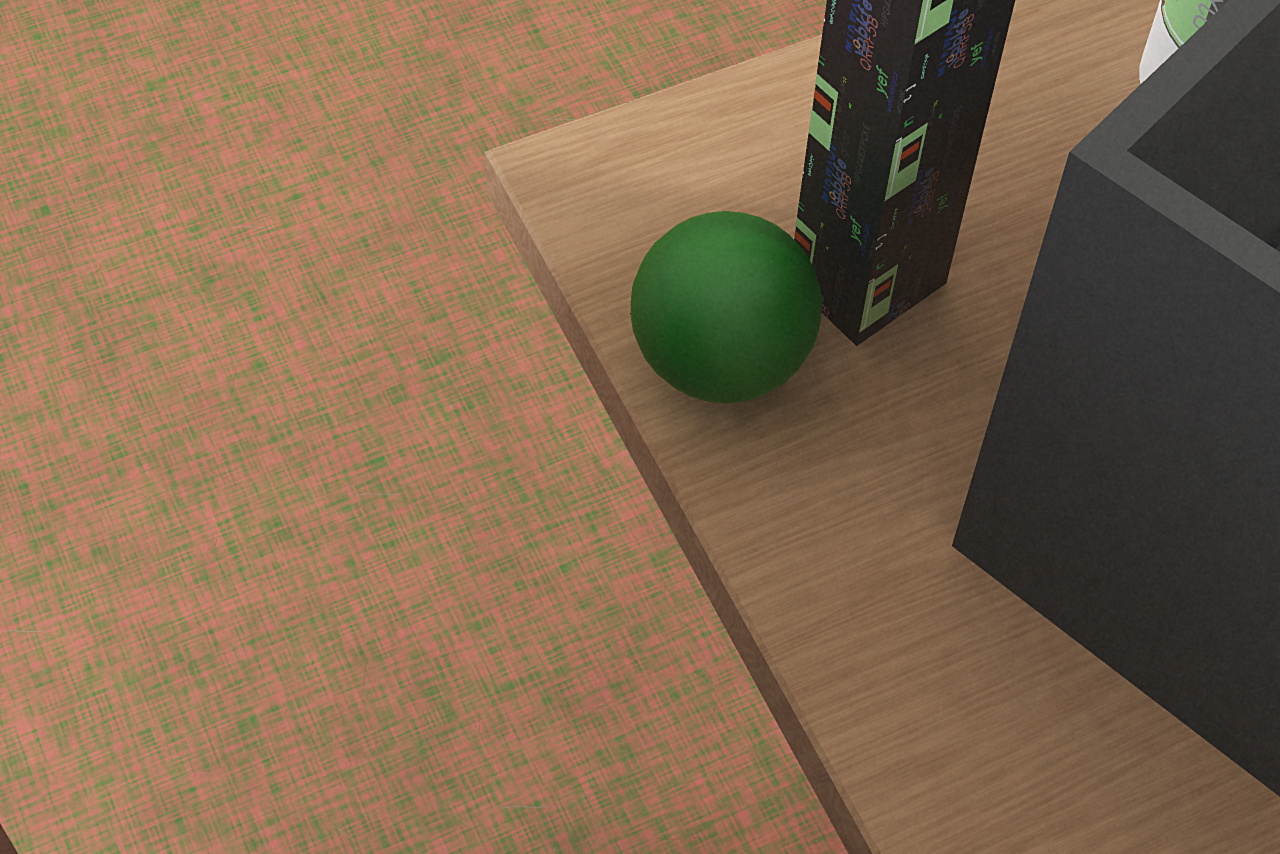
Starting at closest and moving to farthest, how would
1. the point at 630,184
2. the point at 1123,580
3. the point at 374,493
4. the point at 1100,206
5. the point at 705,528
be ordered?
the point at 1100,206 → the point at 1123,580 → the point at 705,528 → the point at 630,184 → the point at 374,493

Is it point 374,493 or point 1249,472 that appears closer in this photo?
point 1249,472

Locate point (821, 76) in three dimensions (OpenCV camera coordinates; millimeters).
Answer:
(61, -118, 735)

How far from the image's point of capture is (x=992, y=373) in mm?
818

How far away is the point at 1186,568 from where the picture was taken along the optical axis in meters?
0.681

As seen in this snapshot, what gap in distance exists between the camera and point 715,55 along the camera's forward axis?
1.891m

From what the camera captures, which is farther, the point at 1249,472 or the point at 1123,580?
the point at 1123,580

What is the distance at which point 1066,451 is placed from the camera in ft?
2.253

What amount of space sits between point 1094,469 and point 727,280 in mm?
147

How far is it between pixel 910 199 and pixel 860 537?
0.121 meters

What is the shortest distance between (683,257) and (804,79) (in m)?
0.163

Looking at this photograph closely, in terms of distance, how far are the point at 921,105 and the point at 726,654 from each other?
0.914 metres

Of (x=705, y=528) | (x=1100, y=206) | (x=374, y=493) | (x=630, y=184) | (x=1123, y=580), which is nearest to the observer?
(x=1100, y=206)

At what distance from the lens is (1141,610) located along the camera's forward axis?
2.349ft

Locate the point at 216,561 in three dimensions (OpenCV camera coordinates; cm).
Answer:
(-31.3, 9.9, 161.7)

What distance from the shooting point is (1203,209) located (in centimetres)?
58.2

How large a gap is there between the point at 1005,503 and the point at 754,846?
2.692 feet

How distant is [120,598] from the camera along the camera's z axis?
5.245ft

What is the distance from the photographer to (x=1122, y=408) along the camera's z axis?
651mm

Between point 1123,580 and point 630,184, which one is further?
point 630,184

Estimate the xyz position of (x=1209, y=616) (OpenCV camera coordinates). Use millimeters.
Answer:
(180, 60, 690)

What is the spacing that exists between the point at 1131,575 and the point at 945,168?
0.158m

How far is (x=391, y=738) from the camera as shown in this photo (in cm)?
154.5
